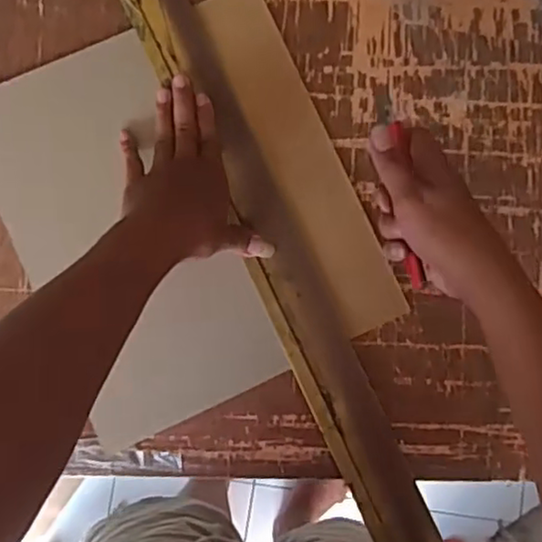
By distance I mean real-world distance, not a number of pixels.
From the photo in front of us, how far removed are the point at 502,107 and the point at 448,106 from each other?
0.173 ft

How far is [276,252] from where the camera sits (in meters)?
0.581

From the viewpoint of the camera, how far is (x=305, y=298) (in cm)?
58.3

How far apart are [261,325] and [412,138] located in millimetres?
225

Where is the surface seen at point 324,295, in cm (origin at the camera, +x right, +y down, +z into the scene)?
(4.8, 2.2, 58.7)

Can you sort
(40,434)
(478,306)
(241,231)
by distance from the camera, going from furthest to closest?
(241,231), (478,306), (40,434)

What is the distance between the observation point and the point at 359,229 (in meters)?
0.589

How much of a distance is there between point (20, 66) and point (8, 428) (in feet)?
1.313

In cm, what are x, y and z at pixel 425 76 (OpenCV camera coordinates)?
(14.7, -18.5, 60.8)

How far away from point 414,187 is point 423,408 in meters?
0.229

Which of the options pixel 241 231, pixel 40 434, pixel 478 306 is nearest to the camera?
pixel 40 434

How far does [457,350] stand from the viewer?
60.3 cm

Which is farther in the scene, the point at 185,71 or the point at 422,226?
the point at 185,71

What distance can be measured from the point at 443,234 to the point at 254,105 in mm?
232

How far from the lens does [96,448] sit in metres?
0.578

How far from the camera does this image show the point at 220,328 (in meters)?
0.616

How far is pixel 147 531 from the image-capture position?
30.02 inches

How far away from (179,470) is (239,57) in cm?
37.7

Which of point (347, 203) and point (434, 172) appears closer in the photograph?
point (434, 172)

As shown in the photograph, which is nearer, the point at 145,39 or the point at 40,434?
the point at 40,434

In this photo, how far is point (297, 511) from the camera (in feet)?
4.881

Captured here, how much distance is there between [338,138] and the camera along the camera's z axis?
1.971ft

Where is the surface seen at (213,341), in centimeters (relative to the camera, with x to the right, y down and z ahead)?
(-5.5, 6.6, 61.4)
